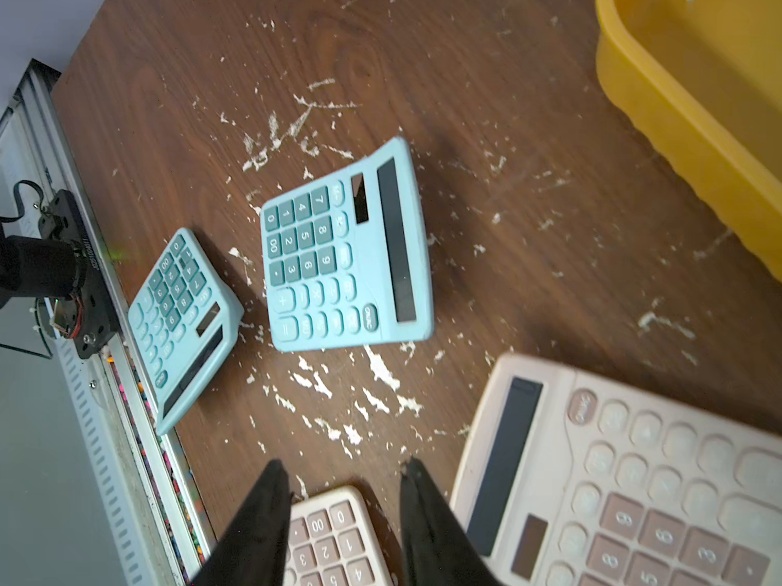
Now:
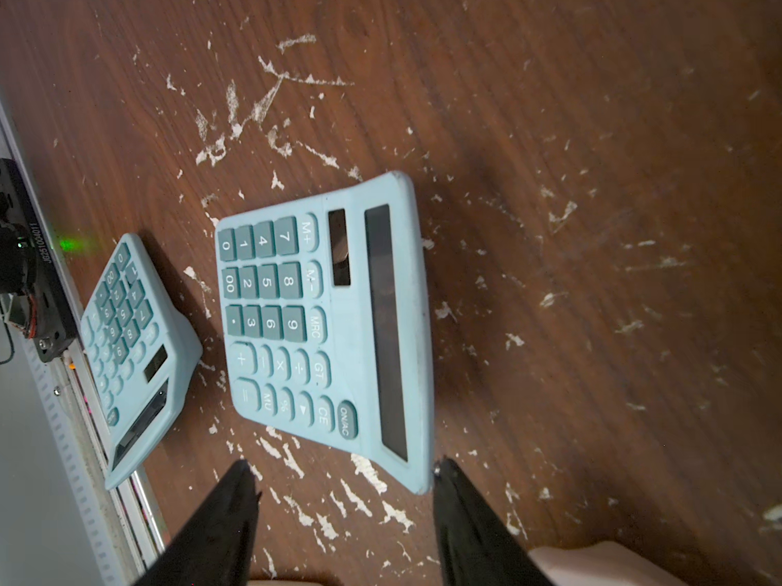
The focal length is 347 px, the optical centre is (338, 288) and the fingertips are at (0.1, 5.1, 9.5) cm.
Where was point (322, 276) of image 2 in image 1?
[347, 220]
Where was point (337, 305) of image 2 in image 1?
[359, 237]
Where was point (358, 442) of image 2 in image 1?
[379, 331]
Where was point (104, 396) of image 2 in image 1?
[153, 363]
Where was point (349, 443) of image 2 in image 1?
[372, 335]
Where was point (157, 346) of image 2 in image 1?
[210, 304]
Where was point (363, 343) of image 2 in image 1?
[379, 257]
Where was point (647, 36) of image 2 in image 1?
[529, 64]
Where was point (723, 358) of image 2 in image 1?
[598, 231]
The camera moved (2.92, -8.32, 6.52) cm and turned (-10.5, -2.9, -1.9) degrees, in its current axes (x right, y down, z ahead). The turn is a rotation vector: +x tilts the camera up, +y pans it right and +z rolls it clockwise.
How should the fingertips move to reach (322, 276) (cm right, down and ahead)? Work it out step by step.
Same point in image 1: (347, 220)
Lens distortion: small
With the camera's turn undone = (347, 220) rotated by (10.5, 2.9, 1.9) degrees = (369, 151)
Shift in y = 151 - 276 = -125 px
Pixels from centre = 151 - 288 = -137 px
Depth = (focal length * move down - pixels from centre * move ahead) / shift = (347 * (-8.32) - (-137) * 6.52) / (-125) = (-2887.04 - (-893.24)) / (-125) = -1993.8 / (-125) = 16.0 cm
Right of the camera = (x - centre x) * depth / focal length = (322 - 338) * 16.0 / 347 = -0.7 cm
Down from the camera = (y - centre y) * depth / focal length = (276 - 288) * 16.0 / 347 = -0.6 cm
Offset = (right, down, depth) - fingertips = (-0.7, -0.6, 16.0) - (0.1, 5.1, 9.5) = (-0.8, -5.7, 6.5) cm
Between the fingers? no
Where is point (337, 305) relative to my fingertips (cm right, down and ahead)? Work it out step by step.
Same point in image 1: (359, 237)
Lens distortion: small
With the camera's turn undone = (359, 237) rotated by (10.5, 2.9, 1.9) degrees = (381, 170)
Shift in y = 170 - 305 = -135 px
Pixels from centre = 170 - 288 = -118 px
Depth = (focal length * move down - pixels from centre * move ahead) / shift = (347 * (-8.32) - (-118) * 6.52) / (-135) = (-2887.04 - (-769.36)) / (-135) = -2117.68 / (-135) = 15.7 cm
Right of the camera = (x - centre x) * depth / focal length = (337 - 338) * 15.7 / 347 = 0.0 cm
Down from the camera = (y - centre y) * depth / focal length = (305 - 288) * 15.7 / 347 = 0.8 cm
Offset = (right, down, depth) - fingertips = (0.0, 0.8, 15.7) - (0.1, 5.1, 9.5) = (-0.1, -4.3, 6.2) cm
Between the fingers? no
